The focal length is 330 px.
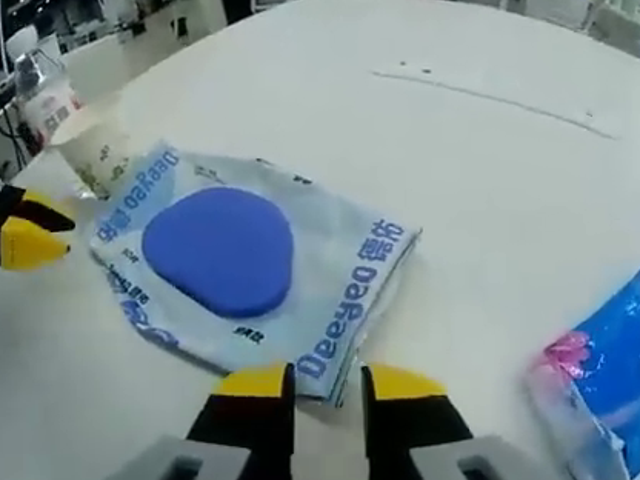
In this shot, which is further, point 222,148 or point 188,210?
point 222,148

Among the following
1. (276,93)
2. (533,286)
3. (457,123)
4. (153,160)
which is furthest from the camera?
(276,93)

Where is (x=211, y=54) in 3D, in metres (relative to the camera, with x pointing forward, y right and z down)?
(0.485, -0.195, -0.326)

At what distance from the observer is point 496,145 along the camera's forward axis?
0.23 m

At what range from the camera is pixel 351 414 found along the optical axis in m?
0.13

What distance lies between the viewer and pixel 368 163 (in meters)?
0.23

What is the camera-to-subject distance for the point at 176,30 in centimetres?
377.1

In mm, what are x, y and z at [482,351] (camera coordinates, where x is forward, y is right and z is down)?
(134, 76, 54)

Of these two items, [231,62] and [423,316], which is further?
[231,62]

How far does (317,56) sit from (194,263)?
0.35 metres

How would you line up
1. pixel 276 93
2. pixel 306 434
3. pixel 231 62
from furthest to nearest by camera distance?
1. pixel 231 62
2. pixel 276 93
3. pixel 306 434

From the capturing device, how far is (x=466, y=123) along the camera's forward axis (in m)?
0.25

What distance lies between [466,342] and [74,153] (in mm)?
275

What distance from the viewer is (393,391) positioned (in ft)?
0.29

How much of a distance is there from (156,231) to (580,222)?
0.28m

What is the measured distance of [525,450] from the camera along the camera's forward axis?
0.324 ft

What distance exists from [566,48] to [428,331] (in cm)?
63.8

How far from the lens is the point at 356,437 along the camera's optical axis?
11.9 cm

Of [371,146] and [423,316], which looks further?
[371,146]

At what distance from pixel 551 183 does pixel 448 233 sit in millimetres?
103

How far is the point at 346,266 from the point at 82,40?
18.222 ft

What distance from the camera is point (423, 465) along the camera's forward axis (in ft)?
0.17

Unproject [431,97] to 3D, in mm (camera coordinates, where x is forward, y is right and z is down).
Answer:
(285, 110, -140)
